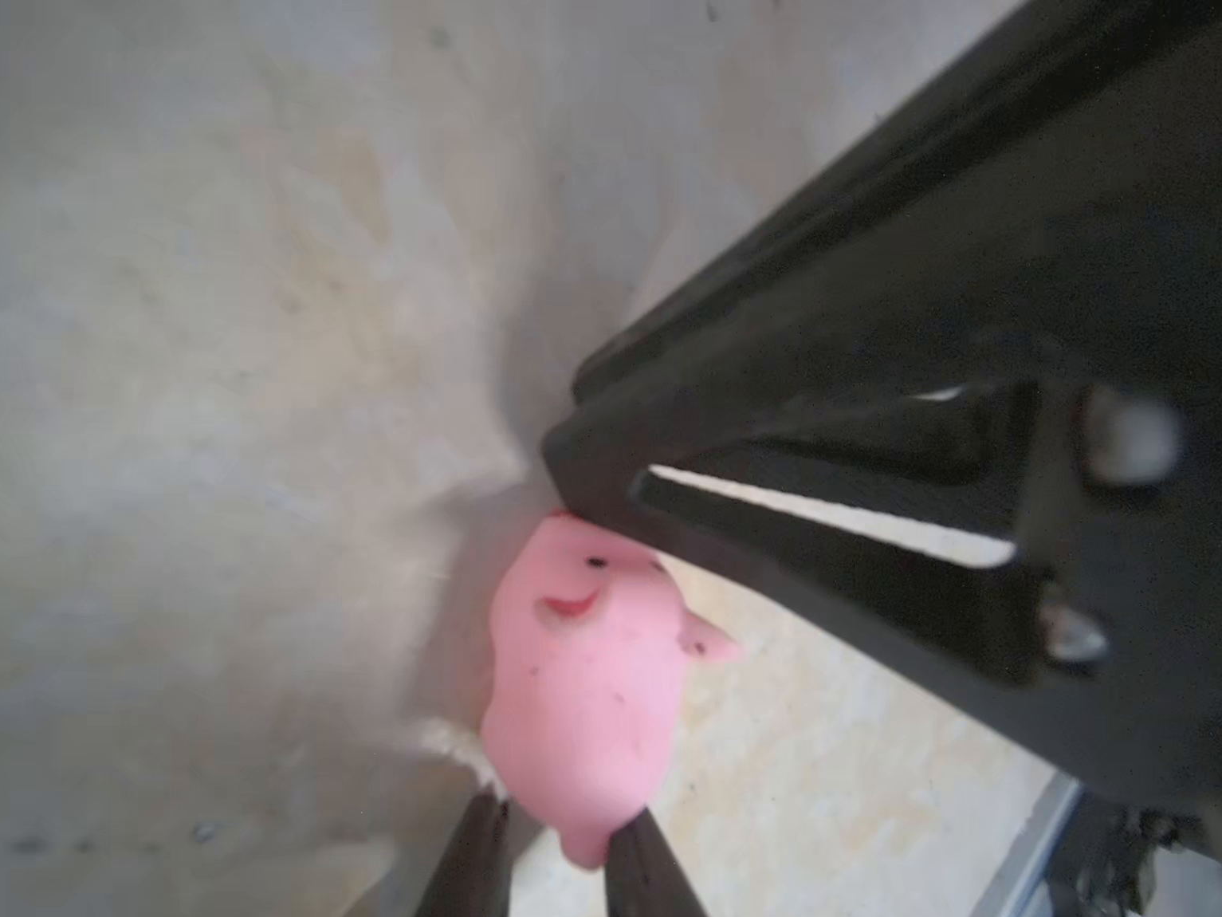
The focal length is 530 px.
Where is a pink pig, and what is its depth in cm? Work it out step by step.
Pixel: (597, 632)
Endpoints: (491, 633), (671, 742)
Apparent size = √((671 − 491)² + (742 − 633)²) = 210 px
True size ≈ 3.3 cm
Distance from the camera = focal length × true size ÷ apparent size = 530 × 3.3 ÷ 210 = 8.3 cm
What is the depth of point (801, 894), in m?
0.140
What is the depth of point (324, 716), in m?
0.079
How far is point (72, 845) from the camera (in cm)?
6.5
